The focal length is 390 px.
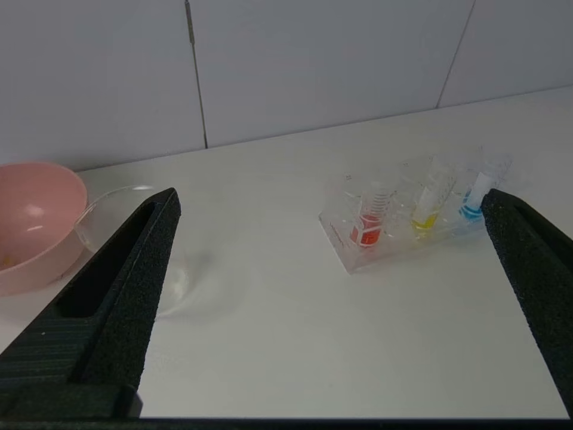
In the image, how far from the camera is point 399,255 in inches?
17.46

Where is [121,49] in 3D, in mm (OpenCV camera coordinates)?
(-180, -181, 424)

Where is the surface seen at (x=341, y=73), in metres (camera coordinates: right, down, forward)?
(0.078, -0.201, 0.540)

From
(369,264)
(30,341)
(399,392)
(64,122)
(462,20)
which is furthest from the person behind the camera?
(462,20)

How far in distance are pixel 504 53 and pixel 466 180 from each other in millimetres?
263

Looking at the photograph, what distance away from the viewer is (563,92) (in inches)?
27.84

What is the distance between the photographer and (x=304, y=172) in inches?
20.88

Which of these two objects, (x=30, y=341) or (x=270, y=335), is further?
(x=270, y=335)

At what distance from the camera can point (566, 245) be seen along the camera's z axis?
0.284 ft

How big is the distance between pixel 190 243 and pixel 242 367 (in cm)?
15.7

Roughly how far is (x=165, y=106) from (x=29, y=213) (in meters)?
0.197

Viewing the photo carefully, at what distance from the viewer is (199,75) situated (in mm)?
477

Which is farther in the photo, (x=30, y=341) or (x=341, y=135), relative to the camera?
(x=341, y=135)

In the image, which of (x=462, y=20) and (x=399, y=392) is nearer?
(x=399, y=392)

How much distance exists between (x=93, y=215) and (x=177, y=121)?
21.5cm

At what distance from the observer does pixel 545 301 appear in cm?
8.6

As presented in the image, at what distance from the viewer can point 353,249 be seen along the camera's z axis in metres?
0.429

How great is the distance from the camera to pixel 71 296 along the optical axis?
0.079m

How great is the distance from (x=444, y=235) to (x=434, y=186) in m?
0.092

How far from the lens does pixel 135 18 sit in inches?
16.04

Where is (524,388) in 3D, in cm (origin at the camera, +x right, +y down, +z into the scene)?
(22.0, 16.0, 34.6)

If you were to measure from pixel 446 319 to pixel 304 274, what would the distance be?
155 millimetres

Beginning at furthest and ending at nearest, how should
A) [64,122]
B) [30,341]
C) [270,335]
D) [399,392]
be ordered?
[64,122] > [270,335] > [399,392] > [30,341]
